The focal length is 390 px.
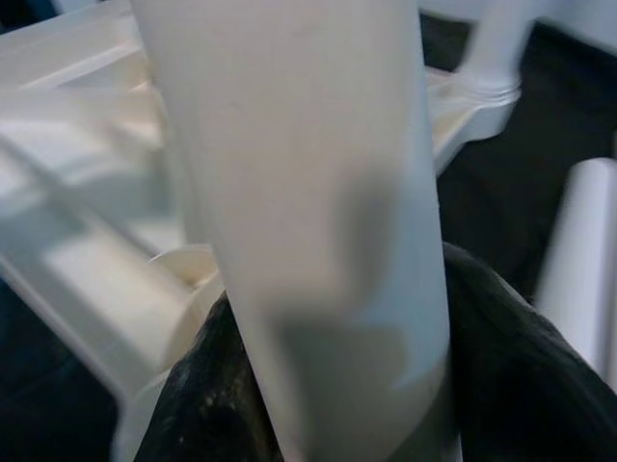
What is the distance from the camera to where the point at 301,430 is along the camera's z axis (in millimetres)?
62

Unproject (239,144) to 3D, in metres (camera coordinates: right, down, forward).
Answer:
(-0.010, -0.011, 0.053)

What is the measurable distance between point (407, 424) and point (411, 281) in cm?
2.3

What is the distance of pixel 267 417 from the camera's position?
6.4cm

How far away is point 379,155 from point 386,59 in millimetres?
13

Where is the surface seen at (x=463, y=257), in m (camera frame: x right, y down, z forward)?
(0.028, 0.006, 0.071)

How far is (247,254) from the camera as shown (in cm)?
5.6

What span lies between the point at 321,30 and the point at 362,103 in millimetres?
11

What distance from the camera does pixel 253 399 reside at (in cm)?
6.1

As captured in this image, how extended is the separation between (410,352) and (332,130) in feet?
0.112

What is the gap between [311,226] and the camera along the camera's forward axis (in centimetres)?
5.4

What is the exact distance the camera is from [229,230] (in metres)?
0.056

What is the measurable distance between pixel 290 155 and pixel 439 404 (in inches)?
1.82

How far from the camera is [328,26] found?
0.162ft

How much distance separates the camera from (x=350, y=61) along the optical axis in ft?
0.173

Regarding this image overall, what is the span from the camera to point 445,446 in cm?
6.3

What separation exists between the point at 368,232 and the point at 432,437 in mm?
36

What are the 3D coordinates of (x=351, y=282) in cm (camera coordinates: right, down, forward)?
(0.6, 0.8, 5.5)
